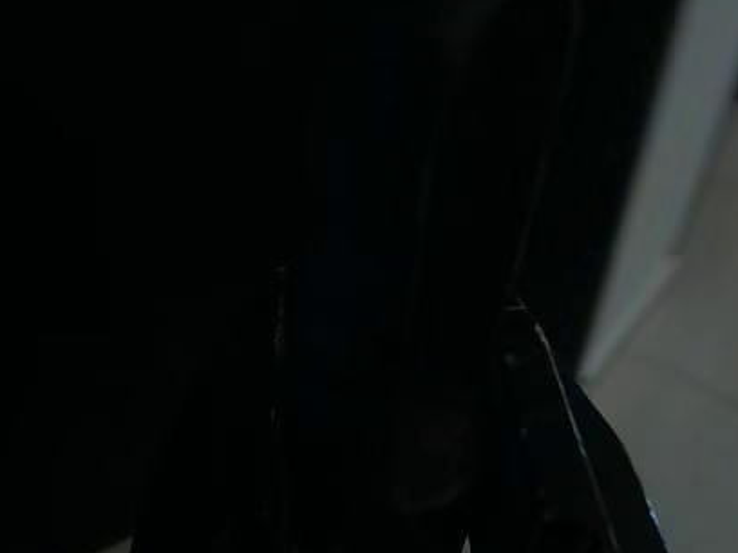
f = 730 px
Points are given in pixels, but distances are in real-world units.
Measure the straight-line distance from the point at (x=322, y=346) to the point at (x=641, y=506). It's about 3.3 cm.
Work out whether the point at (x=641, y=506) or the point at (x=628, y=183) is the more distant one. My answer is the point at (x=628, y=183).
The point at (x=677, y=127) is it farther from camera than the point at (x=592, y=407)? Yes.
Tell me how far into the scene the point at (x=418, y=452) sits, measured from the camera. Looks like 7.4 cm.
